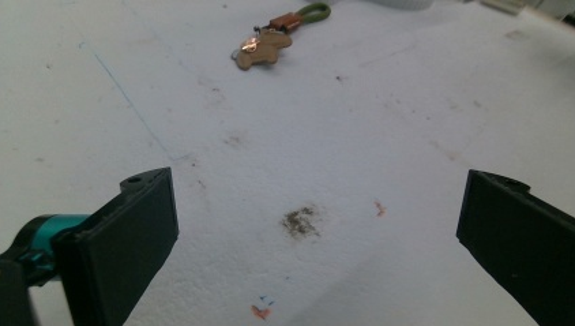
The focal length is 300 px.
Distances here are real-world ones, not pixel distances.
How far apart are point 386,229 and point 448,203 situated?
60 mm

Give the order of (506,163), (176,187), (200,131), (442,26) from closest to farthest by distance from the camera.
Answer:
(176,187)
(200,131)
(506,163)
(442,26)

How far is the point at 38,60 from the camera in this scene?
0.714 feet

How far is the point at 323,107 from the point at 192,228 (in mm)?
146

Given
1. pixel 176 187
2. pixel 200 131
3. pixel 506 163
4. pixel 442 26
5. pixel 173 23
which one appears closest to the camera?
pixel 176 187

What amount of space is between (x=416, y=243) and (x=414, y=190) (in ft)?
0.140

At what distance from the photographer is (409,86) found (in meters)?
0.299

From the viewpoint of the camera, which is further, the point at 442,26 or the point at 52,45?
the point at 442,26

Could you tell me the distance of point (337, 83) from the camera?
0.276 meters

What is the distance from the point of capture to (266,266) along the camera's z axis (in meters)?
0.157

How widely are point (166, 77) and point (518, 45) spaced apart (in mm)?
500

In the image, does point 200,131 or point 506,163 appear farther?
point 506,163

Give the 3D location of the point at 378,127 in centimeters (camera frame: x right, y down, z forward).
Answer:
(7.6, -3.0, 24.8)

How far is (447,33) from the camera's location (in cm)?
41.4

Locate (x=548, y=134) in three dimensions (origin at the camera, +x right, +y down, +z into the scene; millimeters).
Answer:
(264, -29, 297)

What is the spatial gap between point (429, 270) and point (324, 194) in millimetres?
77

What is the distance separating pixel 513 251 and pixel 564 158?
0.933 feet

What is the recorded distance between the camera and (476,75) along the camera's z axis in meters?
0.347

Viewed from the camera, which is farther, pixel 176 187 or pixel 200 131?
pixel 200 131

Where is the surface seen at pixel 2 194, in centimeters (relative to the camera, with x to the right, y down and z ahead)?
(-14.8, 1.6, 15.2)

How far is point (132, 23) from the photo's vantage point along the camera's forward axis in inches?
10.73

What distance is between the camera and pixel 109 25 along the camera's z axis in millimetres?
263

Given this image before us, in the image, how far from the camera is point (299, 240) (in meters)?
0.170
